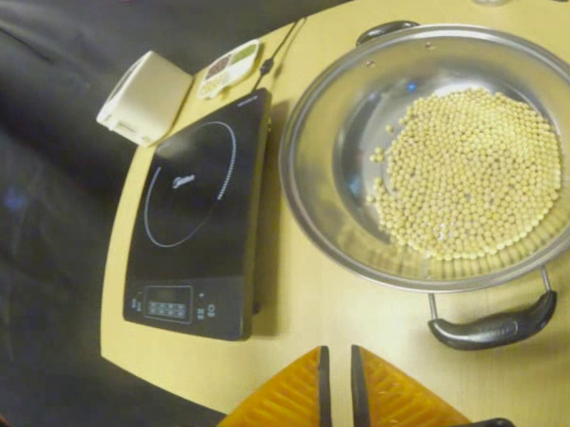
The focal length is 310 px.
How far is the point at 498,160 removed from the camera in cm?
21.8

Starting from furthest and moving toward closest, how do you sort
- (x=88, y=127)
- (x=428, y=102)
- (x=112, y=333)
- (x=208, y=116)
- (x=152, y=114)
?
1. (x=88, y=127)
2. (x=152, y=114)
3. (x=112, y=333)
4. (x=208, y=116)
5. (x=428, y=102)

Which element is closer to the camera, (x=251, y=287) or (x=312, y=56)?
(x=251, y=287)

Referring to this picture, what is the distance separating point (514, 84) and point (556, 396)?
0.328 metres

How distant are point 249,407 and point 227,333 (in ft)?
0.646

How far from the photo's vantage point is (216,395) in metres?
0.316

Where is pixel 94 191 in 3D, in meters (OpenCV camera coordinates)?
(-0.598, -0.081, 0.812)

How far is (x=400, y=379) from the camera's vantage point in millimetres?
94

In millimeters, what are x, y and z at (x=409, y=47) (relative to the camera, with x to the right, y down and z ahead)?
(119, -198, 251)

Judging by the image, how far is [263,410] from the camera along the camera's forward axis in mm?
82

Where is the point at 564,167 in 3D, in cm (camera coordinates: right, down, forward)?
(22.7, -4.8, 16.8)

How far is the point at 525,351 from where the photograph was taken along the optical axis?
0.158m

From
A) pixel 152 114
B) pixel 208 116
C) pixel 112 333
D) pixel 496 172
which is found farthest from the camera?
pixel 152 114

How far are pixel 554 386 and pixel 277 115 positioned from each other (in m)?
0.494

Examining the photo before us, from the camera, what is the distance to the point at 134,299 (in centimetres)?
38.5

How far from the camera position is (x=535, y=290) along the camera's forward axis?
17.3 centimetres

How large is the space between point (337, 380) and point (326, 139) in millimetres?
264

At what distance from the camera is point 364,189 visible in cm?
28.8

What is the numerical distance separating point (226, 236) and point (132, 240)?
0.223m

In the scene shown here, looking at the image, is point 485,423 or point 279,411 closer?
point 485,423

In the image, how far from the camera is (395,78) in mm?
281

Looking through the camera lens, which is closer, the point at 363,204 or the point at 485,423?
the point at 485,423

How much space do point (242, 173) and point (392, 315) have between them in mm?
231
